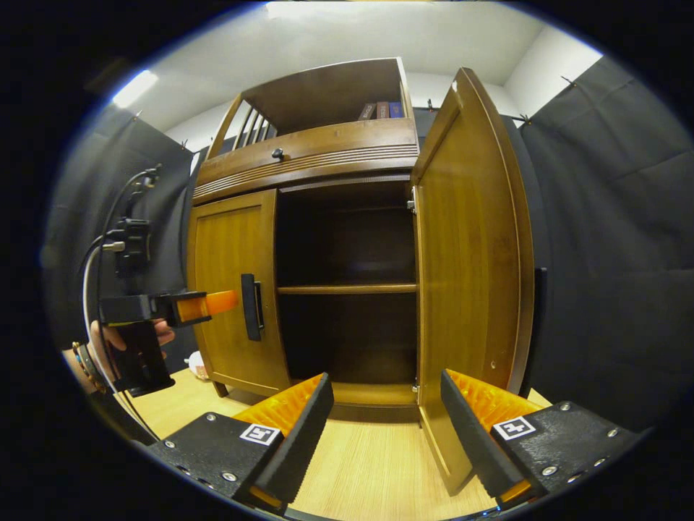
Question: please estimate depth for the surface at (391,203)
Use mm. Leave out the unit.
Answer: 599

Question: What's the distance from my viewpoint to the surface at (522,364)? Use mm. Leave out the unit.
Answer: 90

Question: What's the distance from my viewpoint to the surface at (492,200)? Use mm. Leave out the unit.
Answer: 116

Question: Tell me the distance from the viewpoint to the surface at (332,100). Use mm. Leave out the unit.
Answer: 720

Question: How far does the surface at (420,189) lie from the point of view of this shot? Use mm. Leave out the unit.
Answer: 331

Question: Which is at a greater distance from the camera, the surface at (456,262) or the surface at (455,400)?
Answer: surface at (456,262)

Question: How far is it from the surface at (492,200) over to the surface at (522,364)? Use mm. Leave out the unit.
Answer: 114

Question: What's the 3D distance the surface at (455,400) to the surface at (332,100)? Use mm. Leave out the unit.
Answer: 1034

